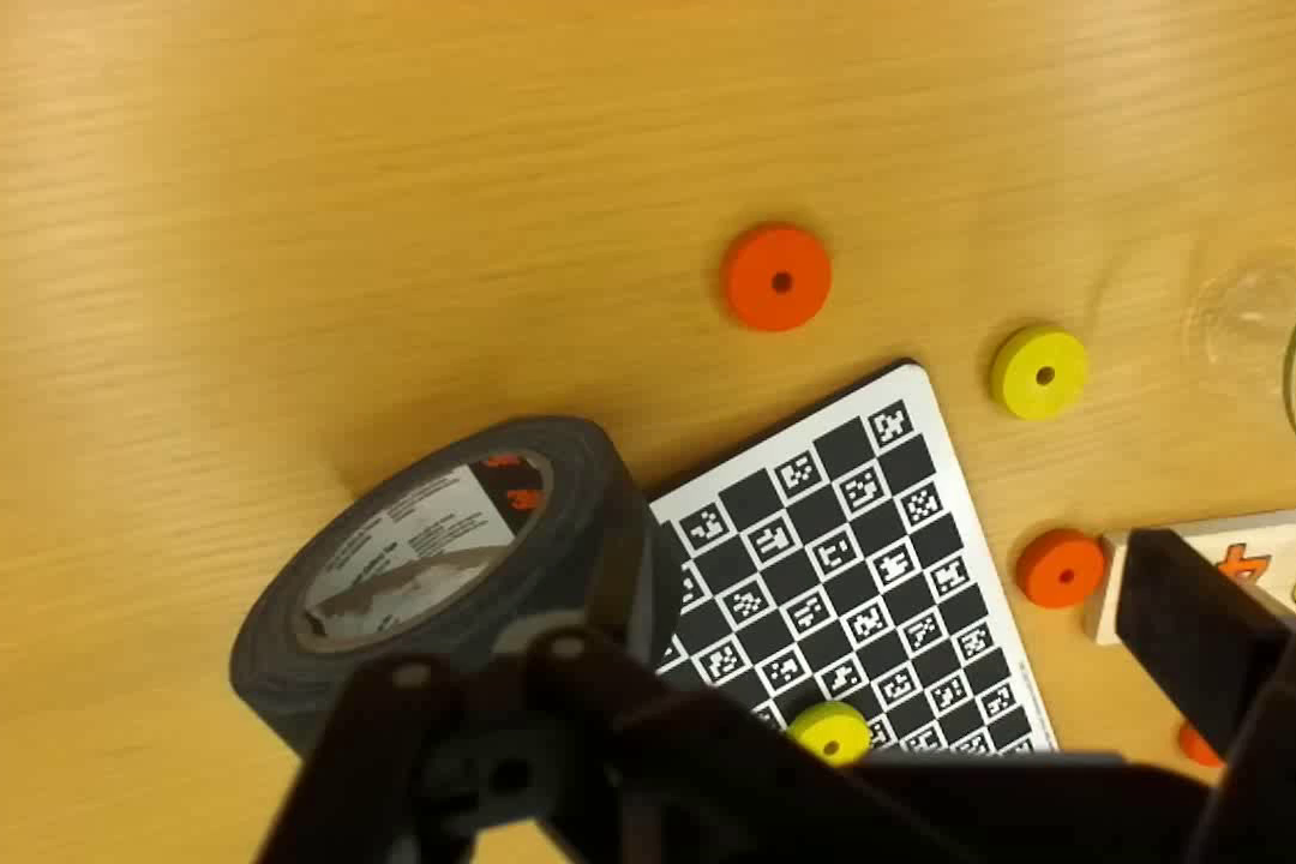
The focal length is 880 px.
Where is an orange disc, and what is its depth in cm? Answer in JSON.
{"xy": [780, 262], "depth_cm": 29.4}
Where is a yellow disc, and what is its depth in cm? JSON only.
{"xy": [1041, 358], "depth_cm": 32.9}
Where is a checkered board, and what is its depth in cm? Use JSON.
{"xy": [844, 604], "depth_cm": 35.7}
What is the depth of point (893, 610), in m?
0.364
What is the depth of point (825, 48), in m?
0.276
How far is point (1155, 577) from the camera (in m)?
0.148
